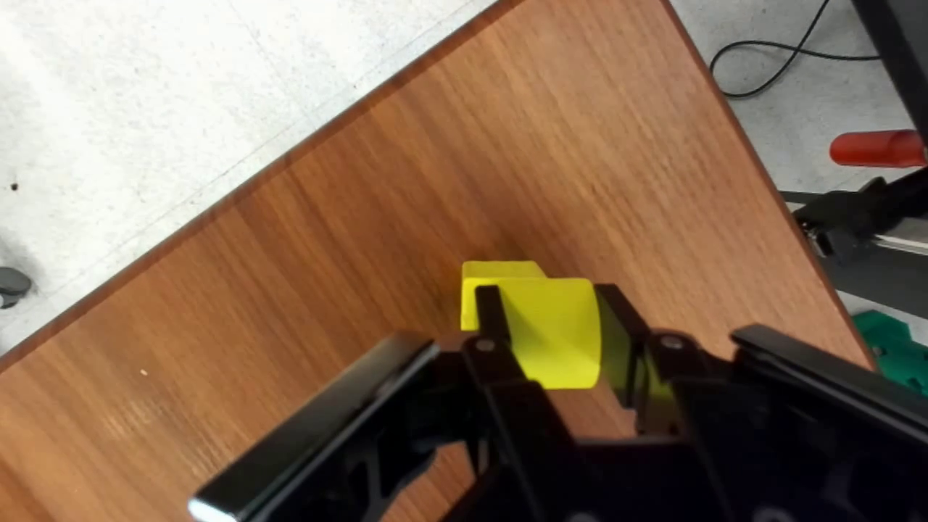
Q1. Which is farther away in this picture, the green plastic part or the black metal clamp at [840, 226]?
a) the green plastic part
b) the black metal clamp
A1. a

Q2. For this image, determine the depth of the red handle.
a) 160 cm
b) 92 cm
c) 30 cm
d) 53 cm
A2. c

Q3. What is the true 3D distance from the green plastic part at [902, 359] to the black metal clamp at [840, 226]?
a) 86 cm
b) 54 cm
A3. a

